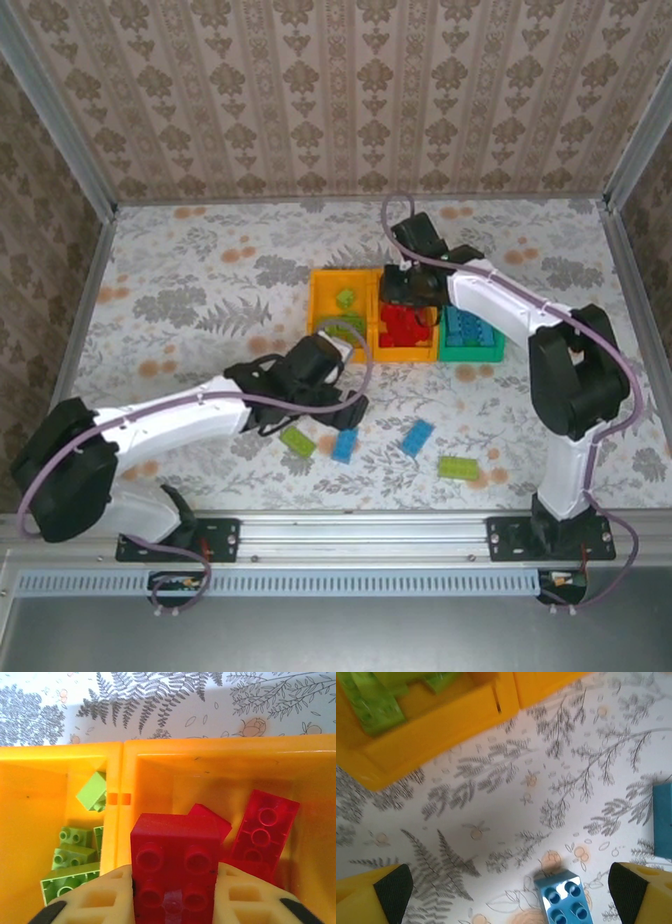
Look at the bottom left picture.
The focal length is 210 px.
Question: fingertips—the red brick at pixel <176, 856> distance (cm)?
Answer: 3 cm

